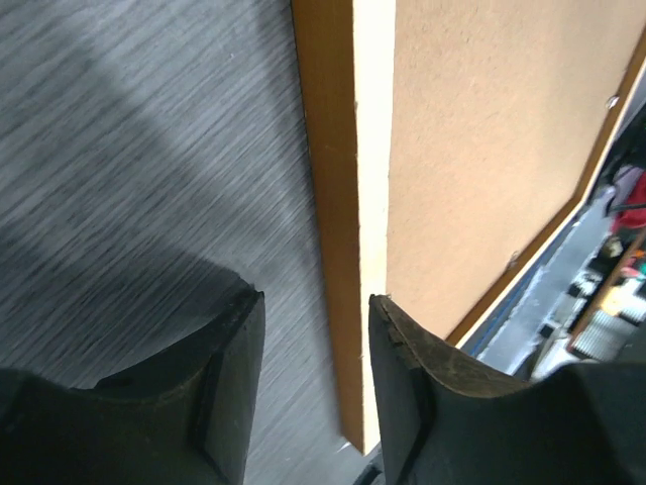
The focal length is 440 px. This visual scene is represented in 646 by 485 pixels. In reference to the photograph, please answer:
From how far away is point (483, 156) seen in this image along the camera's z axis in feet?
0.734

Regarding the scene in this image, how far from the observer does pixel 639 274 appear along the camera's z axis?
2.876 meters

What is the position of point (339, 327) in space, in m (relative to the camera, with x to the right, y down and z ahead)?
(0.007, 0.038, 0.194)

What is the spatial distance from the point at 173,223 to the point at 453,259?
19.2 centimetres

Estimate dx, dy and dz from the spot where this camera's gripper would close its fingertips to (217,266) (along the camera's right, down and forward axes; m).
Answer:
(-0.028, -0.012, -0.020)

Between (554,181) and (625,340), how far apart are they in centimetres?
362.9

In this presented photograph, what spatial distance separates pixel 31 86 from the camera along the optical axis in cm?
7.4

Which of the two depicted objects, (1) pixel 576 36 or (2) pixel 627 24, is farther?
(2) pixel 627 24

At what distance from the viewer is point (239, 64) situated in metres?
0.102

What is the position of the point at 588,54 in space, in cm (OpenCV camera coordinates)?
(16.4, -11.6, 26.8)

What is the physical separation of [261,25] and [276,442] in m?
0.195

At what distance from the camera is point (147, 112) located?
3.59 inches

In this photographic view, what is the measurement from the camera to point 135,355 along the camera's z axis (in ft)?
0.401

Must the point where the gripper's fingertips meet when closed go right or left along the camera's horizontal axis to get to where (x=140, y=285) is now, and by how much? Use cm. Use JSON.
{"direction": "left", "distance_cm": 4.4}

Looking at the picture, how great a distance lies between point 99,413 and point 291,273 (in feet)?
0.377

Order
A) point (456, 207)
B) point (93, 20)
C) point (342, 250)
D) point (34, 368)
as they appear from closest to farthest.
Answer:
point (93, 20) → point (34, 368) → point (342, 250) → point (456, 207)

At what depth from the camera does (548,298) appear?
29.05 inches

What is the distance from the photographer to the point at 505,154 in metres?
0.245

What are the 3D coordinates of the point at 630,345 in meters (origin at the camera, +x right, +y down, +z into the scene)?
(2.297, 0.766, 3.232)

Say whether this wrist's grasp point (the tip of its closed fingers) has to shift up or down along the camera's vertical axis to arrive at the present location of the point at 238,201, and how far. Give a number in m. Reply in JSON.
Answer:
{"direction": "up", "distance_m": 0.030}

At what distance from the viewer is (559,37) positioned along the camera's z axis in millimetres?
226

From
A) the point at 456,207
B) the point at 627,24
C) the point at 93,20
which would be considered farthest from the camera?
the point at 627,24

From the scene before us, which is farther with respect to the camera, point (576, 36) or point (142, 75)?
point (576, 36)

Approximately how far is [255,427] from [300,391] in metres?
0.027

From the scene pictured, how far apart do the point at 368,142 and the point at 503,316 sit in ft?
1.500

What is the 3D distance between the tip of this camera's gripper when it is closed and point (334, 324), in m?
0.051

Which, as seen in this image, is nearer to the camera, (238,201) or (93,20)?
(93,20)
